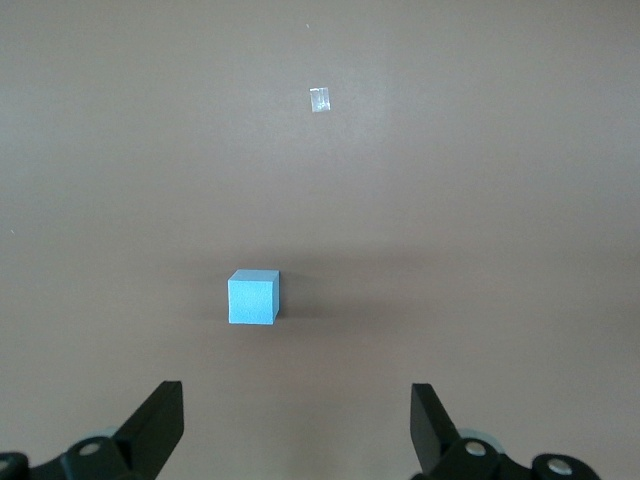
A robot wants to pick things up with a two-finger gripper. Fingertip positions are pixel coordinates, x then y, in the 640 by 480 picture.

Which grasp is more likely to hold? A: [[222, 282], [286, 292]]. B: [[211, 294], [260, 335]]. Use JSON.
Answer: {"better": "A", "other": "slips"}

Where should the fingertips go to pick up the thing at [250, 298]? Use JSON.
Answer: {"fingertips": [[226, 294], [283, 295]]}

